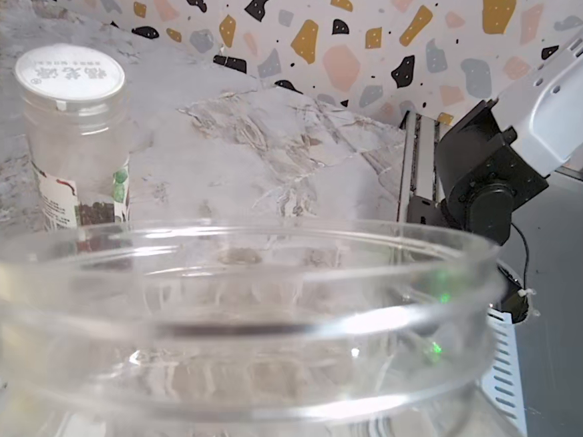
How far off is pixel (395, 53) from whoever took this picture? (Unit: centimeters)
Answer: around 69.2cm
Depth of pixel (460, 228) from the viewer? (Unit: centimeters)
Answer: around 43.9cm
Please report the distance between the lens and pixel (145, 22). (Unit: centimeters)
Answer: around 73.3cm
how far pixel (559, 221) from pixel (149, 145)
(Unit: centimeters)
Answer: around 54.0cm
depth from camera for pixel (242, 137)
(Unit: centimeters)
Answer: around 58.9cm
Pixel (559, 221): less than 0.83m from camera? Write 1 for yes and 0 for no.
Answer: 1
